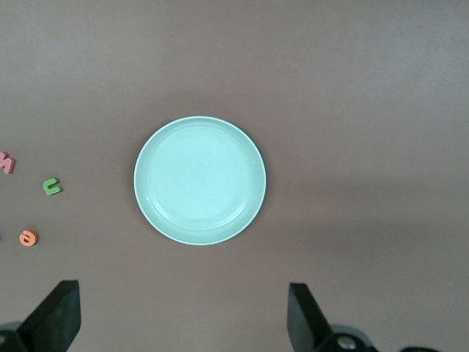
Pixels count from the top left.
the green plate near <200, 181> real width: 20.1 cm
